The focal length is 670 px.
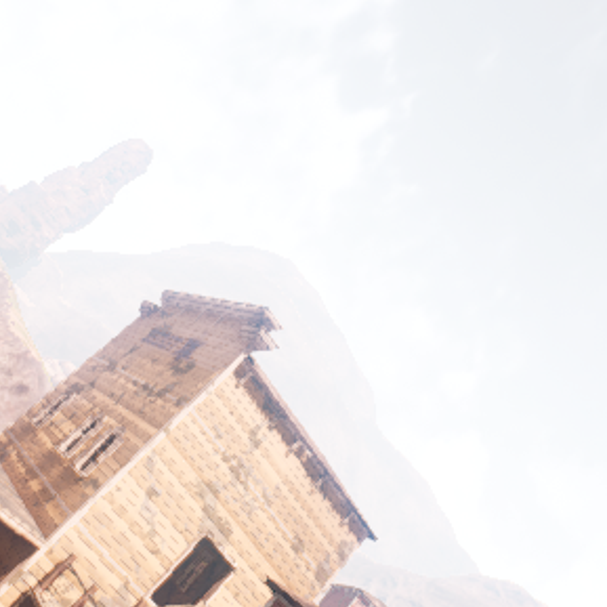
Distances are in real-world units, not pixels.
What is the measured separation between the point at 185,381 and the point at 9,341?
4637cm

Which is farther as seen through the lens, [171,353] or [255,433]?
[171,353]

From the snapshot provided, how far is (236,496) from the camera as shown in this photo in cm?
2133

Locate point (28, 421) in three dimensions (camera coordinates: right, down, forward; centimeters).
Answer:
(-1029, 417, 2658)

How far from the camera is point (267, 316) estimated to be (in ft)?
71.9

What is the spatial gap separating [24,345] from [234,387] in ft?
161

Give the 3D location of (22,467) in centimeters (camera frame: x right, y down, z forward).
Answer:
(-914, 511, 2333)

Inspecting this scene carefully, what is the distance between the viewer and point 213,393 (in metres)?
20.6

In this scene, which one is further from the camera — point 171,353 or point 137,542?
point 171,353

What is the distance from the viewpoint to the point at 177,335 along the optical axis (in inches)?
997

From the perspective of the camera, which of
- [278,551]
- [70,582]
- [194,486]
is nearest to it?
[70,582]

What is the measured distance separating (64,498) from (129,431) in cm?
242

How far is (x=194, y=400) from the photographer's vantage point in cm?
2029

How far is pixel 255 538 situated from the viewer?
21.8 m

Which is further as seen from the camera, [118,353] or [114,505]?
[118,353]

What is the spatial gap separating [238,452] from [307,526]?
3.69 m

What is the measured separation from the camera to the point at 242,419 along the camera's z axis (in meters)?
21.2

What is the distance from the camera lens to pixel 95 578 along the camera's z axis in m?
19.3

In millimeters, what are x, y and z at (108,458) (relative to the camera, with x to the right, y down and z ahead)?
(-5570, 4260, 20374)

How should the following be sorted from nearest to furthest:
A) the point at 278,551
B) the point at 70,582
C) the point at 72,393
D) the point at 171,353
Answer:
1. the point at 70,582
2. the point at 278,551
3. the point at 171,353
4. the point at 72,393

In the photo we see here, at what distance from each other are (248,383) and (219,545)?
15.2ft

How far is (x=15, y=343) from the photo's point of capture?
62.8m

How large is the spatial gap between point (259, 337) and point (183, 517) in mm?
5460
